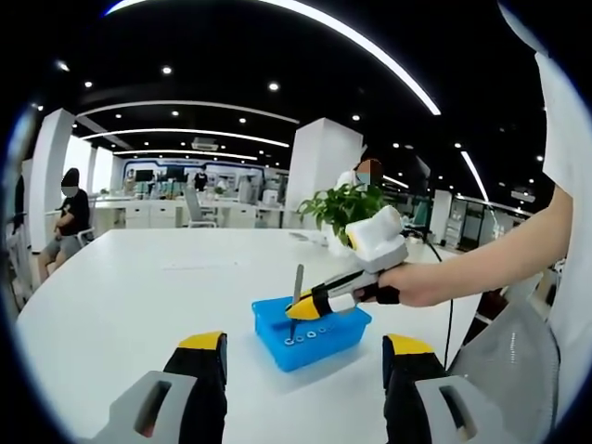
[request] Depth-wise, which is further back, the surface at (210, 362) or the surface at (439, 210)? Use a full sentence.
[reply] Of the surface at (210, 362) and the surface at (439, 210), the one sitting further away is the surface at (439, 210).
[request] Quick check: how far is the surface at (184, 209) from the surface at (179, 332)? Use a full sentence.
[reply] From the surface at (184, 209) to the surface at (179, 332) it is 2.69 m.
[request] How much distance separates the camera from the surface at (179, 332)? Use a full sentence.
[reply] From the lens, the surface at (179, 332) is about 0.25 m away.
[request] what is distance of the surface at (184, 209) to the camera
Use a full sentence.
[reply] Seen from the camera, the surface at (184, 209) lies at a depth of 2.50 m.
[request] So how far away from us is the surface at (160, 210) in this picture? Use a full sentence.
[reply] The camera depth at the surface at (160, 210) is 2.15 m.
